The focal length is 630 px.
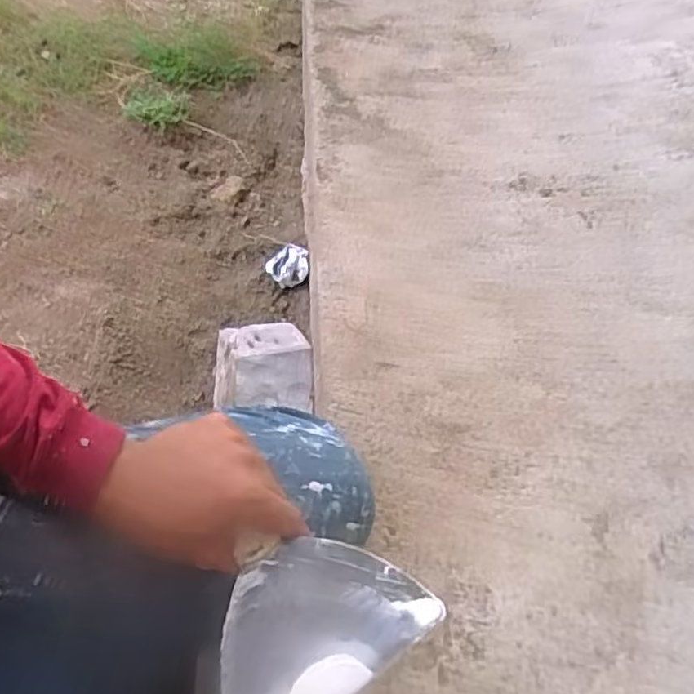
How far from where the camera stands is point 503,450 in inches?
26.54

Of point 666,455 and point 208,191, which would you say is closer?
point 666,455

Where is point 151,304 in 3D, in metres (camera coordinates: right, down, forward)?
(-0.277, -0.063, 0.868)

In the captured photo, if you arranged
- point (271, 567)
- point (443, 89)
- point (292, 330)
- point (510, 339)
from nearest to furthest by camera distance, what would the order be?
1. point (271, 567)
2. point (510, 339)
3. point (292, 330)
4. point (443, 89)

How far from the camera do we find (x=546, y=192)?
87.2 cm

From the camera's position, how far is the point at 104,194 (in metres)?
0.96

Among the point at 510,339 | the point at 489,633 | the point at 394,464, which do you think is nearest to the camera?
the point at 489,633

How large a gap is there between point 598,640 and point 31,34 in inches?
52.42

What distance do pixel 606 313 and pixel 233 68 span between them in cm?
83.5

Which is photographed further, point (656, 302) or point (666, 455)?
point (656, 302)

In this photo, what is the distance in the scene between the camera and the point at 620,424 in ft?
2.31

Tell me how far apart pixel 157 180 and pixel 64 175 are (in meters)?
0.16

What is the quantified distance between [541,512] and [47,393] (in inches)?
18.25

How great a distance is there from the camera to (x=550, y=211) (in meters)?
0.86

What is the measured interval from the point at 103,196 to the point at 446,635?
77.0cm

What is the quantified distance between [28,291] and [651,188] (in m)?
0.89

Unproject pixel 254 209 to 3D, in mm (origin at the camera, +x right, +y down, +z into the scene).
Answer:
(-156, -231, 1019)

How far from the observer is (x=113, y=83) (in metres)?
1.10

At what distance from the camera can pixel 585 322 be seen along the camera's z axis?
2.510 ft

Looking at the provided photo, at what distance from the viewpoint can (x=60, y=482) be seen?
408 millimetres

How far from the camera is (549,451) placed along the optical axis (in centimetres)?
68.1

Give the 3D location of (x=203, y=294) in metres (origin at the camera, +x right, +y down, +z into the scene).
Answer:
(-0.205, -0.077, 0.877)

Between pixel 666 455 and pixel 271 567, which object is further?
pixel 666 455
